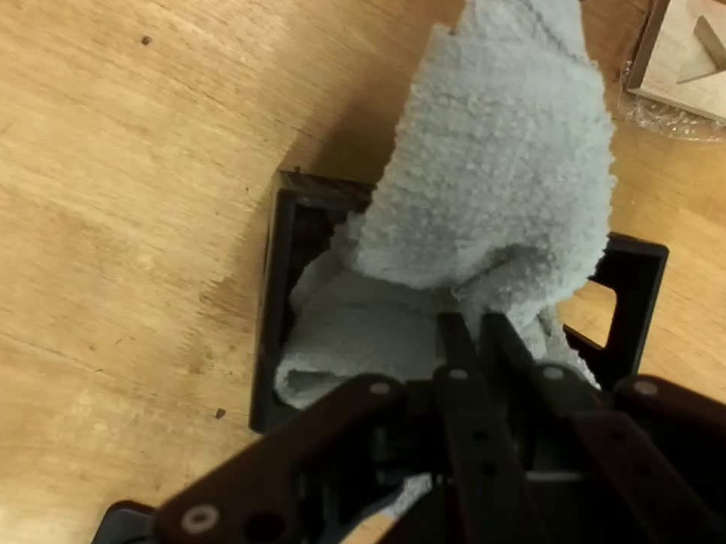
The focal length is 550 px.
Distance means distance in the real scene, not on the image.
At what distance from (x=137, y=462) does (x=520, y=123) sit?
27.6 centimetres

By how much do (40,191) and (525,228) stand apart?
0.234m

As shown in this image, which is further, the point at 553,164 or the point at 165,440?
the point at 165,440

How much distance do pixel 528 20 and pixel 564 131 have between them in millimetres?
34

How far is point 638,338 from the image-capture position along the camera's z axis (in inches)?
8.19

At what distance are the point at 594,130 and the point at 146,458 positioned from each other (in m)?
0.285

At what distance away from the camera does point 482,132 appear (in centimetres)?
16.7

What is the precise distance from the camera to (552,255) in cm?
17.0

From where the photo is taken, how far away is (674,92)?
298 mm

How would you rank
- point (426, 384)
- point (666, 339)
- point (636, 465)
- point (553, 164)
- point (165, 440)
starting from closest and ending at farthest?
1. point (636, 465)
2. point (426, 384)
3. point (553, 164)
4. point (165, 440)
5. point (666, 339)

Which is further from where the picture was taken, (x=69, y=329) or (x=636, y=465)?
(x=69, y=329)

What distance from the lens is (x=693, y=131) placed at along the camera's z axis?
0.321 metres

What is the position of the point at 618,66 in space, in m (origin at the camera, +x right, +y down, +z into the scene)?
(0.142, -0.115, 0.307)

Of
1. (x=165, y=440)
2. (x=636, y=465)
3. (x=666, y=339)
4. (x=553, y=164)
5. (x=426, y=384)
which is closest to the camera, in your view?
(x=636, y=465)

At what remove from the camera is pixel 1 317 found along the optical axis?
0.939ft

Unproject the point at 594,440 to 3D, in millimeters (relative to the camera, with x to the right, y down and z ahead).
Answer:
(40, 29, 95)

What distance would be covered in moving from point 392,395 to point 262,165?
0.200 meters

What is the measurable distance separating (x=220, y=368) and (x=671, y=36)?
0.301m

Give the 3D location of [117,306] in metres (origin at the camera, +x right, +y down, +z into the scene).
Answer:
(-0.129, 0.018, 0.294)

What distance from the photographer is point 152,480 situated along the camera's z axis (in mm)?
319

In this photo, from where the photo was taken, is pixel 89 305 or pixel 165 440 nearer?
pixel 89 305

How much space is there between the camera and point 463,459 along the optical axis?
90 millimetres

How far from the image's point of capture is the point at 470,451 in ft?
0.303
